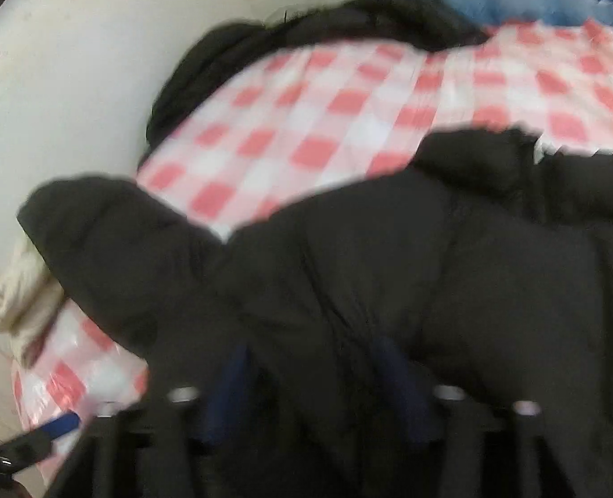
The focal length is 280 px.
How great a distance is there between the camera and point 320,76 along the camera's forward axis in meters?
0.424

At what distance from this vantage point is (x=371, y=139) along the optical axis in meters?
0.347

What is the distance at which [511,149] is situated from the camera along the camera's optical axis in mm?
169

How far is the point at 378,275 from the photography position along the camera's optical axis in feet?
0.440

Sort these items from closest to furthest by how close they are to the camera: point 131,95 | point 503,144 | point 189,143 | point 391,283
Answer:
point 391,283
point 503,144
point 189,143
point 131,95

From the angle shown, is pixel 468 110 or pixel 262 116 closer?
pixel 468 110

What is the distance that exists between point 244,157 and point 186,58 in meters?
0.415

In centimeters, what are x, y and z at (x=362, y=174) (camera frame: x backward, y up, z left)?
(-32.5, 9.2, -6.7)

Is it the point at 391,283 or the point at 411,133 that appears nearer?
the point at 391,283

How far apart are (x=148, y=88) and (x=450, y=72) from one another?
68.0 centimetres

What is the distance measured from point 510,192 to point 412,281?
123 millimetres

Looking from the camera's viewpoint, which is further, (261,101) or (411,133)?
(261,101)

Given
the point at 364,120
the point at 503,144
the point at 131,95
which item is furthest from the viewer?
the point at 131,95

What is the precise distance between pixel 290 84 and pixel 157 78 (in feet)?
1.358

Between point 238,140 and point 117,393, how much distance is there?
0.397m

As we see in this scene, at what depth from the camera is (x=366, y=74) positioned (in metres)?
0.412

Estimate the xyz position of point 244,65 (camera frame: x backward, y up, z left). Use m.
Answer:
(-0.488, 0.393, 0.134)

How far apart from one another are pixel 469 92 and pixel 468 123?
8.5 centimetres

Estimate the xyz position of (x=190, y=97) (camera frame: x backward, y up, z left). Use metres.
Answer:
(-0.465, 0.308, 0.233)

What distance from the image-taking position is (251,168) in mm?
379

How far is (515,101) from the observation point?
251 millimetres

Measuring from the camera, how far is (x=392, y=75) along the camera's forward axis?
40.8 centimetres

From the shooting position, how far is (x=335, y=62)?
43.3 cm
